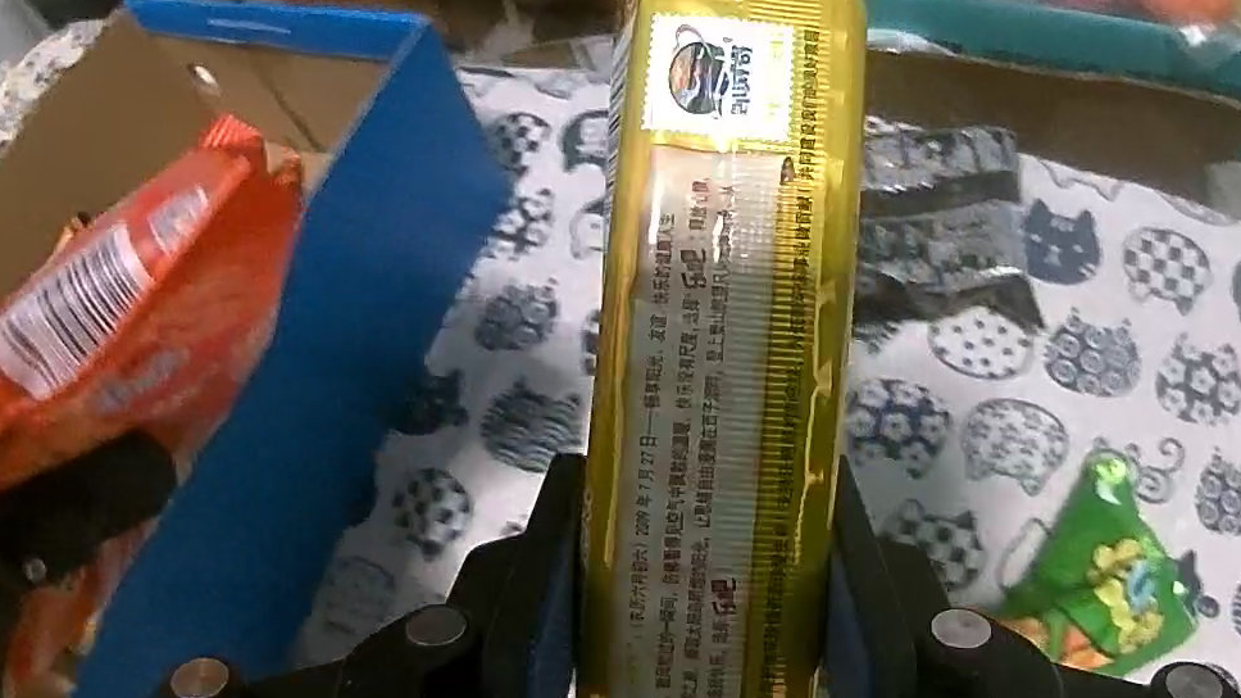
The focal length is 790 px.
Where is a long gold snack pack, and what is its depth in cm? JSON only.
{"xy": [735, 86], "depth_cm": 9.8}
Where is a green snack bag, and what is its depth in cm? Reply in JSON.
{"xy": [1099, 602], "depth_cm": 20.6}
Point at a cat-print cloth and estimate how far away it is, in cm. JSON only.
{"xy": [1205, 335], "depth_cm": 28.4}
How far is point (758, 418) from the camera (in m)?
0.09
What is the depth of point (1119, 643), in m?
0.20
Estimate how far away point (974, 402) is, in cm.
29.3
